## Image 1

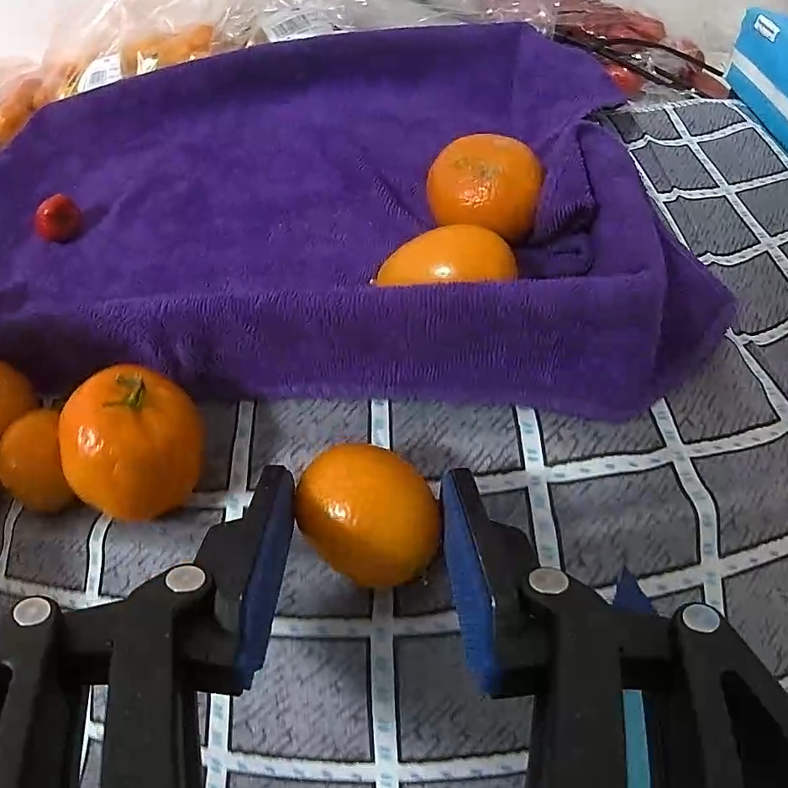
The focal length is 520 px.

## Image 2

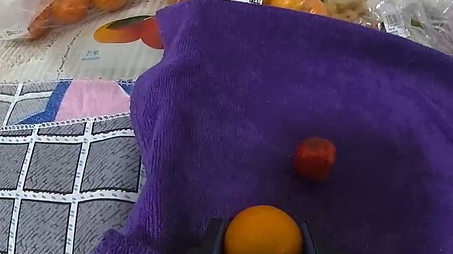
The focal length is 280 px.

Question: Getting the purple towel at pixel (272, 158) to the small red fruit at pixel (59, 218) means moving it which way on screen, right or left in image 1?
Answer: left

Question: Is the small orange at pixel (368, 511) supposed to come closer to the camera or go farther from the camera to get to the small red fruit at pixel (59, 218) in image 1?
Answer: farther

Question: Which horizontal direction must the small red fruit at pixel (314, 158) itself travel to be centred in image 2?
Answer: left

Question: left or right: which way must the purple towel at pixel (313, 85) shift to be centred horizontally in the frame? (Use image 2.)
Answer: left

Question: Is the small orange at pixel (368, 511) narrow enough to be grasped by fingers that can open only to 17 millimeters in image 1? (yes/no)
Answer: no

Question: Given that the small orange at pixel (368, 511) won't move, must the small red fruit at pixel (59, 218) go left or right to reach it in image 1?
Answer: right

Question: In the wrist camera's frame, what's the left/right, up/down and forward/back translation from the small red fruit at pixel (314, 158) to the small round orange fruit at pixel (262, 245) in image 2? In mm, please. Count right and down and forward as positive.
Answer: [-27, 31, -48]

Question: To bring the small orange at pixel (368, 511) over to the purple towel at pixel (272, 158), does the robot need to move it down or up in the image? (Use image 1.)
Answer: up

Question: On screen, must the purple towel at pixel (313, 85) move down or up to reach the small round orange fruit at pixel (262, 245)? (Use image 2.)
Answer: down

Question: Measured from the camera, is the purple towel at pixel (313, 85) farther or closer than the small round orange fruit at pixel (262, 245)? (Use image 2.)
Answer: farther

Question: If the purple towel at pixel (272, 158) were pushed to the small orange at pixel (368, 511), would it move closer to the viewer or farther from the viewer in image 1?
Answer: closer

